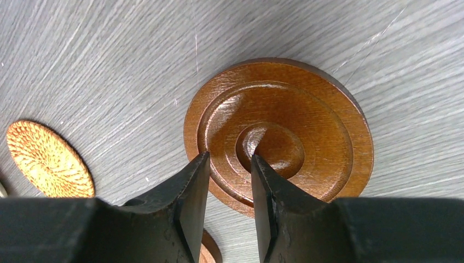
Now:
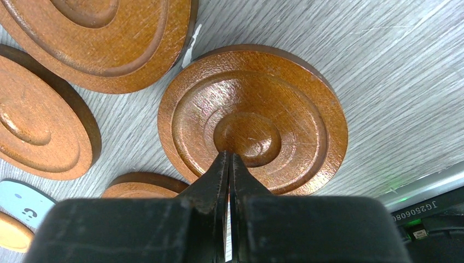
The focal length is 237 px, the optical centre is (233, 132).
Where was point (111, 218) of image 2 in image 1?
on the gripper
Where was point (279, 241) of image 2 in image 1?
on the gripper
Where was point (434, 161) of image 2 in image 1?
out of view
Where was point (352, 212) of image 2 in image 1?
on the gripper
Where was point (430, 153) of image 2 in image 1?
out of view
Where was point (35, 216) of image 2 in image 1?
out of view
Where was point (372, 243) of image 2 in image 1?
on the gripper
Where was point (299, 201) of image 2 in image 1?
on the gripper
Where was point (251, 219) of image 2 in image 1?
on the gripper
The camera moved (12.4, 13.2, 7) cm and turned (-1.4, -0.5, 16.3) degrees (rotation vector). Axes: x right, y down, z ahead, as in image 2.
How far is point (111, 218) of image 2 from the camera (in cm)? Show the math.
In image 1: it moves with the camera, so can't triangulate
Depth ≈ 3.2 cm
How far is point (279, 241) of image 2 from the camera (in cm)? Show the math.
In image 1: it moves with the camera, so can't triangulate
Depth ≈ 3.1 cm
